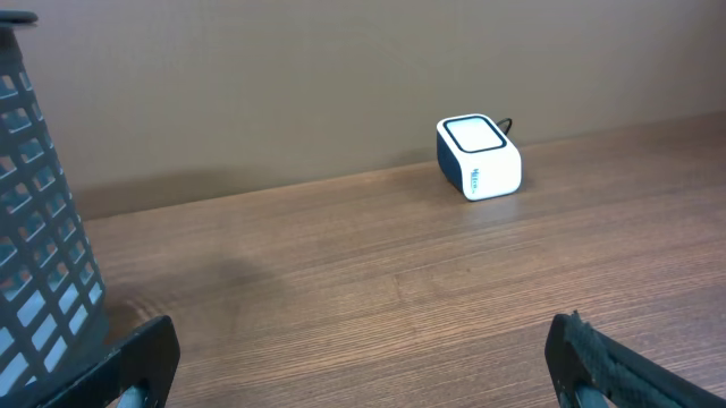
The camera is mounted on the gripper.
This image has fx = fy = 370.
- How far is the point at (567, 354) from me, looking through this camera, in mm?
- 86 mm
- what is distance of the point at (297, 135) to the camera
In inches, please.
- 23.9 in
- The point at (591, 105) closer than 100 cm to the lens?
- yes
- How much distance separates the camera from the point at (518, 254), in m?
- 0.405 m
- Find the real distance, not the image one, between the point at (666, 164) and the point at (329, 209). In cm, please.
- 51.4 cm
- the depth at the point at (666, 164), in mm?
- 552 mm
